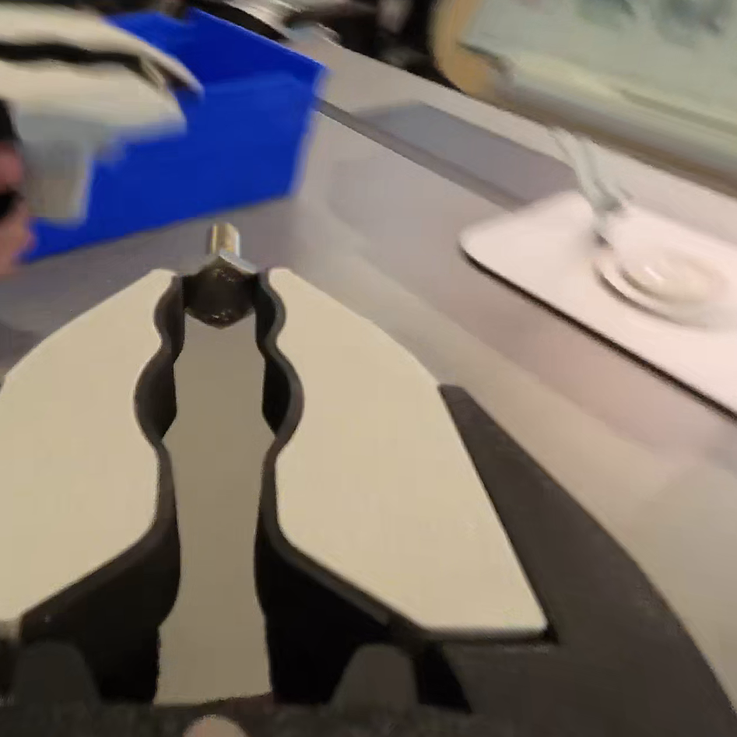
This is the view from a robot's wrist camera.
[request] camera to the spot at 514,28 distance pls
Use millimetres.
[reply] Roughly 378 mm
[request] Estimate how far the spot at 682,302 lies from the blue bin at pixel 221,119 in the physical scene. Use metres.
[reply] Roughly 0.314 m
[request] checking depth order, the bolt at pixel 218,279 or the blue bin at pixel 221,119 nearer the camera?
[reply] The bolt
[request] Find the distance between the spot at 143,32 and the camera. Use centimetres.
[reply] Roughly 52.4 cm
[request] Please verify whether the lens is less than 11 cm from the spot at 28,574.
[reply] Yes
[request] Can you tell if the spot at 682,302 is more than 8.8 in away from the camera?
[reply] Yes
